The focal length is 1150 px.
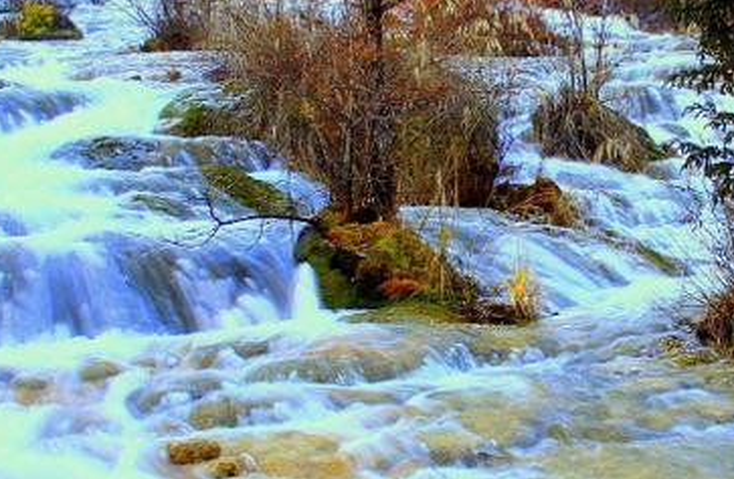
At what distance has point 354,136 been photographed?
24.8 ft

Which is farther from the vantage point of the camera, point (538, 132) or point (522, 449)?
point (538, 132)

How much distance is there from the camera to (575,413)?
5036mm

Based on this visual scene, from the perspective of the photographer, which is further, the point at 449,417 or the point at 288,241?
the point at 288,241

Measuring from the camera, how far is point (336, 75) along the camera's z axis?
299 inches

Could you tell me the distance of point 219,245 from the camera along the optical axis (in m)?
7.69

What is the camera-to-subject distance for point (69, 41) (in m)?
19.7

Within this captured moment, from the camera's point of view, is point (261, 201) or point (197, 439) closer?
point (197, 439)

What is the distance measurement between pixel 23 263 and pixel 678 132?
798 centimetres

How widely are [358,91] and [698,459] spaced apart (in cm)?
390

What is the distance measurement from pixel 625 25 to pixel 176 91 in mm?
8054

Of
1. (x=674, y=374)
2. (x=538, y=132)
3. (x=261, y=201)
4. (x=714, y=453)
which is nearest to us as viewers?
(x=714, y=453)

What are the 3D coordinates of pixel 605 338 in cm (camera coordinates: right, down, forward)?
(133, 56, 652)

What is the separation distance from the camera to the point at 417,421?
4.87 m

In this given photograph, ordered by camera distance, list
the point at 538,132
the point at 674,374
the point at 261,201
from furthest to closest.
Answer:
1. the point at 538,132
2. the point at 261,201
3. the point at 674,374

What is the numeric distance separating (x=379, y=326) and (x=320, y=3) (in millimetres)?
4580

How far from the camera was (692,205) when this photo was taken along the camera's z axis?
32.2 ft

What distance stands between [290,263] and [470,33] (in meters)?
3.89

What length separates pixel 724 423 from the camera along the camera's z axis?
4.88 m

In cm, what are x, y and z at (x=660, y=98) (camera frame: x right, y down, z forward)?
(338, -164, 1356)

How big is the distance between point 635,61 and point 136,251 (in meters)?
9.57

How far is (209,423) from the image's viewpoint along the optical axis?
196 inches

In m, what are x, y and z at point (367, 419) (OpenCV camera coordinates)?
(0.00, 0.77, 4.92)
